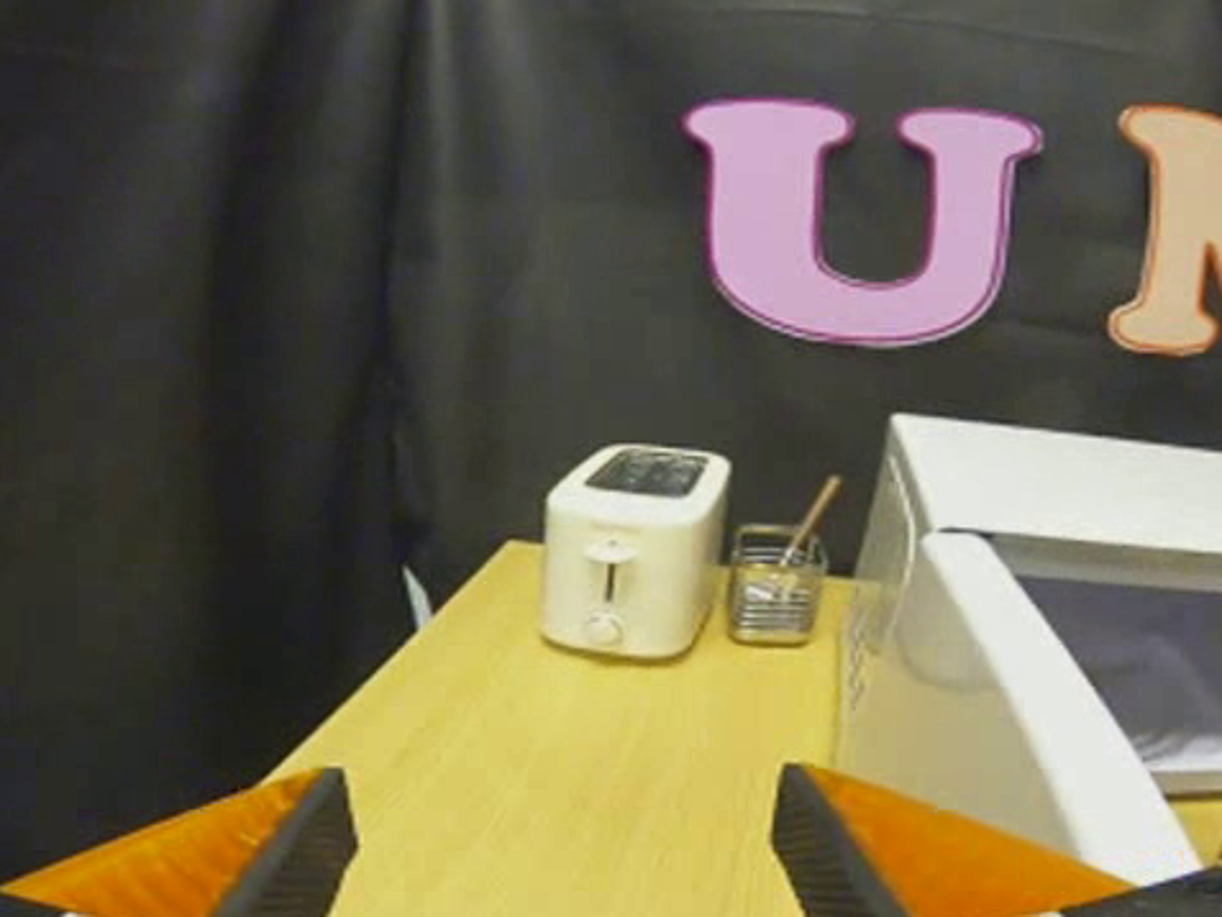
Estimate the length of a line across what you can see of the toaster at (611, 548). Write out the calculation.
Physical span ≈ 12.7 cm
Opposite edges: (545, 541), (715, 559)
Span in pixels = √((715 − 545)² + (559 − 541)²) = 171 px
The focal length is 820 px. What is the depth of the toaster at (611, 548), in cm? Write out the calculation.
Distance from the camera = focal length × physical span ÷ span in pixels = 820 × 12.7 ÷ 171 = 60.9 cm
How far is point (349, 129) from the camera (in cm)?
70.1
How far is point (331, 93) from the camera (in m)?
0.674
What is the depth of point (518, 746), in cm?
49.9
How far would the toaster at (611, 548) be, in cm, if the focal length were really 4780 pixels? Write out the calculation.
Distance from the camera = focal length × physical span ÷ span in pixels = 4780 × 12.7 ÷ 171 = 355.0 cm
